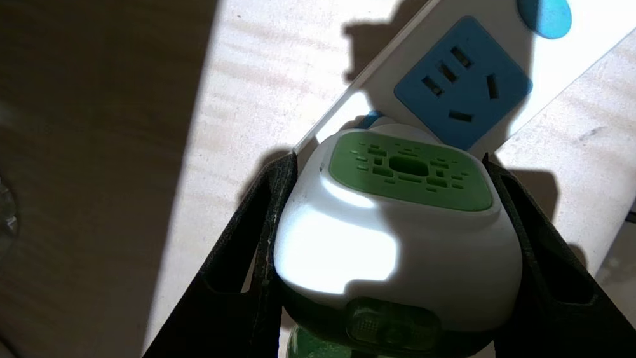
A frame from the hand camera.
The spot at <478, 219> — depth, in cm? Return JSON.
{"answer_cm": 8.1}
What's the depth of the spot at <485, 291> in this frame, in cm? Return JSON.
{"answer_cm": 7.8}
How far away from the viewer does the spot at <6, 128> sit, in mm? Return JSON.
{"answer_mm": 230}
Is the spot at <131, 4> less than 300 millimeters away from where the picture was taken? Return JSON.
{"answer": true}
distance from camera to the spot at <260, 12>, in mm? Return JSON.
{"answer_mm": 186}
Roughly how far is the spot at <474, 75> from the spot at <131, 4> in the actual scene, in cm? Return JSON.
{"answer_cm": 16.0}
